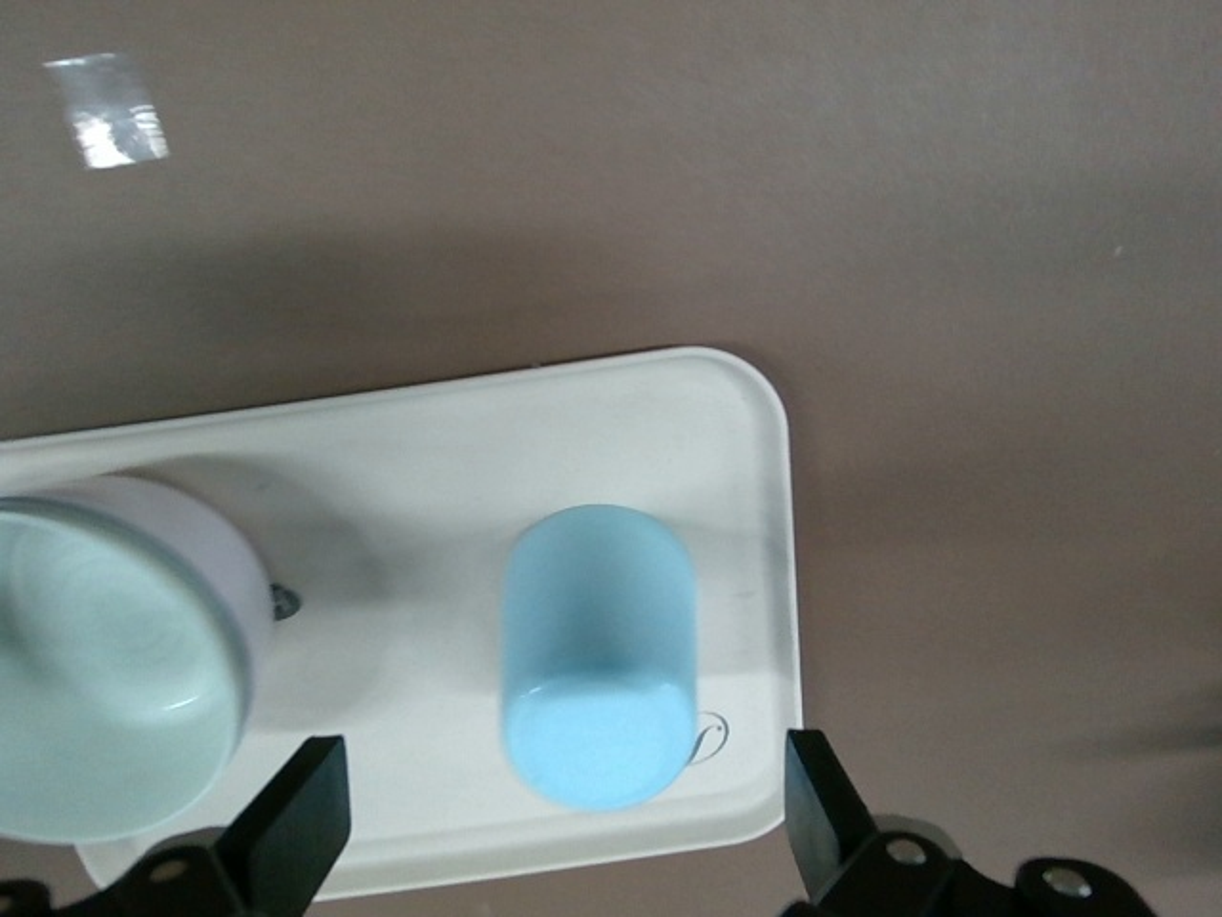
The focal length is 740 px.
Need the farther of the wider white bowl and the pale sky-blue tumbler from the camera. the wider white bowl
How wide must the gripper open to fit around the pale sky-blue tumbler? about 5.7 centimeters
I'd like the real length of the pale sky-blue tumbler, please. about 10.1 centimeters
